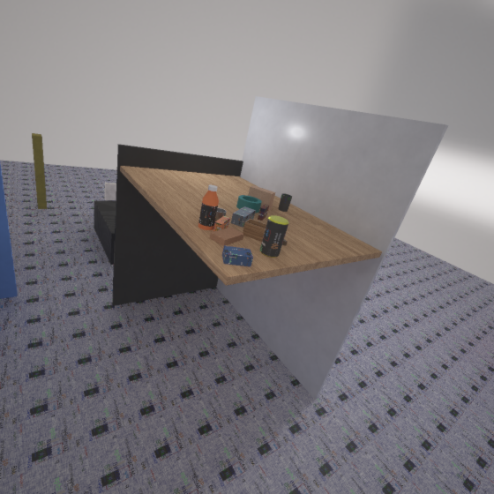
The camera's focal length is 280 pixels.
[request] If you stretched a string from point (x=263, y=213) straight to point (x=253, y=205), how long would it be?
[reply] ~0.09 m
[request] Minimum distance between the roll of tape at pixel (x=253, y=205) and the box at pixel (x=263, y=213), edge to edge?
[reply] ~0.03 m
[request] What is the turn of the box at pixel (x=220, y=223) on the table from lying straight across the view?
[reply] ~74°
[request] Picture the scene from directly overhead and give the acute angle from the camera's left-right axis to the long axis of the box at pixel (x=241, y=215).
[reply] ~69°
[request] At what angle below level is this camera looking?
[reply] ~24°
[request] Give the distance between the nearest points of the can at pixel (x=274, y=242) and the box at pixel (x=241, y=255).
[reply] ~0.07 m
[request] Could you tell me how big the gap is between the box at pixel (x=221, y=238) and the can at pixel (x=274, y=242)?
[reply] ~0.08 m
